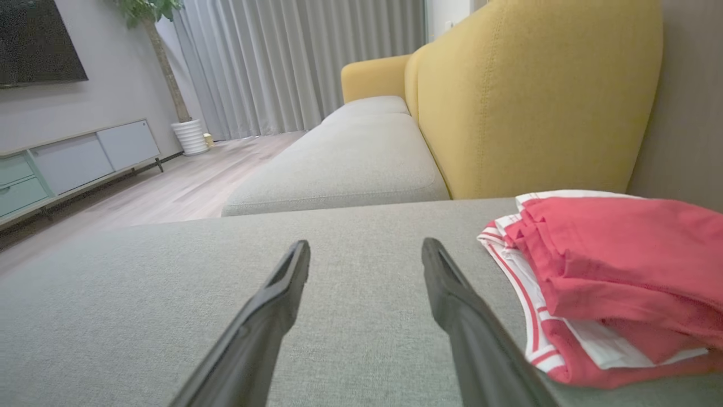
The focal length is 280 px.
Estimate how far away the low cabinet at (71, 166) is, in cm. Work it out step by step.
True size ≈ 36.3 cm
Opposite edges: (62, 138), (80, 190)
Apparent size = √((80 − 62)² + (190 − 138)²) = 55 px
Depth = focal length × true size ÷ apparent size = 280 × 36.3 ÷ 55 = 184.8 cm
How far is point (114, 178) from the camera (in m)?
2.513
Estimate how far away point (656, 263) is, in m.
0.153
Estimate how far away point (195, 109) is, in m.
3.553
